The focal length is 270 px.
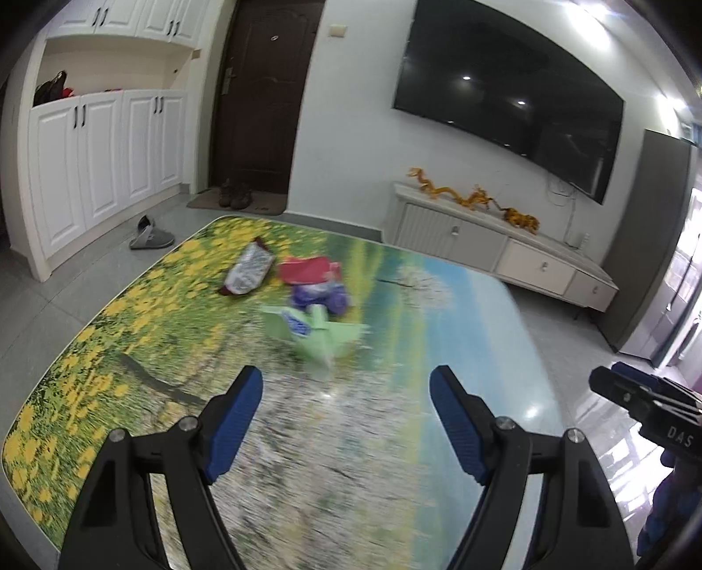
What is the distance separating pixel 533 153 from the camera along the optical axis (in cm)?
116.8

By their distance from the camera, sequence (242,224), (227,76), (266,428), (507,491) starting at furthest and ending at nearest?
(227,76)
(242,224)
(266,428)
(507,491)

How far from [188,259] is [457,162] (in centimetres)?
143.9

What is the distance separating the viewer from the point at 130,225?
1.326 metres

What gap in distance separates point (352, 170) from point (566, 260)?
4.556 feet

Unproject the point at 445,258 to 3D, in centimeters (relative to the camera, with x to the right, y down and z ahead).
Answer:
(48.8, -13.9, 133.9)

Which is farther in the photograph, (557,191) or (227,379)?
(557,191)

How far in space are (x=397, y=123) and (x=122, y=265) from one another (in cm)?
160.9

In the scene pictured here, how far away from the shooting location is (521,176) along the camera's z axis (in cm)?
130.1

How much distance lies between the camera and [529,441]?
0.057m

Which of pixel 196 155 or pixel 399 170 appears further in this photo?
pixel 196 155

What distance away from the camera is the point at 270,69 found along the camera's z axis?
158.4 centimetres

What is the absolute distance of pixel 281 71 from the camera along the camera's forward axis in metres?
1.591

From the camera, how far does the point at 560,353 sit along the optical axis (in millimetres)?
1101

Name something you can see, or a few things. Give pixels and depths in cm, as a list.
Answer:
- landscape-printed table (130, 334): 21.6 cm

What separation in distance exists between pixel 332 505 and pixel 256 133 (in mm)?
2356

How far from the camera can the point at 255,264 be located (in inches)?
12.70

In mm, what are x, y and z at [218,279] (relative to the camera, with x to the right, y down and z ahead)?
(-174, -8, 325)
